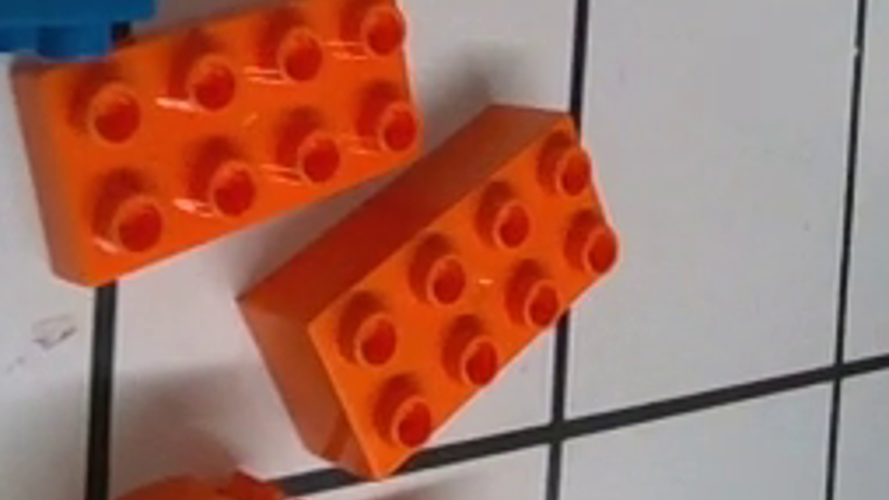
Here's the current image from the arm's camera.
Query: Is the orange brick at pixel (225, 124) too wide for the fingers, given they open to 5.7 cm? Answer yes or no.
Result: no
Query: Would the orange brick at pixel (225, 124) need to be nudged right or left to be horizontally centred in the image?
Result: right
